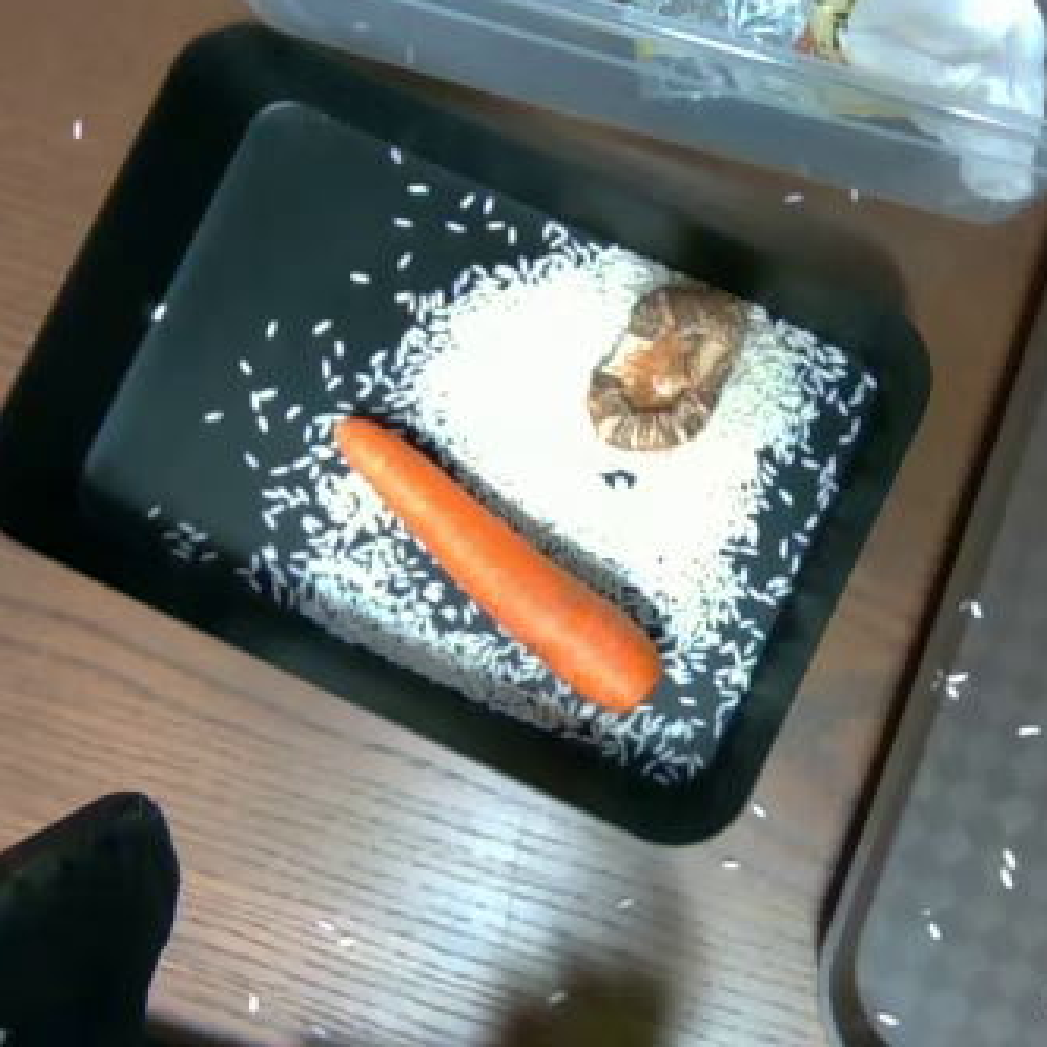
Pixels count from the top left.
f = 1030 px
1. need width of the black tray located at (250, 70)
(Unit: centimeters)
Maybe 28 cm.
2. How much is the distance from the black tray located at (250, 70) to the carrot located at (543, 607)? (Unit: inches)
My estimate is 9 in.
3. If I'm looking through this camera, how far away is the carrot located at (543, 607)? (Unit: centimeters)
I'd estimate 34 cm.
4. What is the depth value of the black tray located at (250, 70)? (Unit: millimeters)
I'd estimate 363 mm.
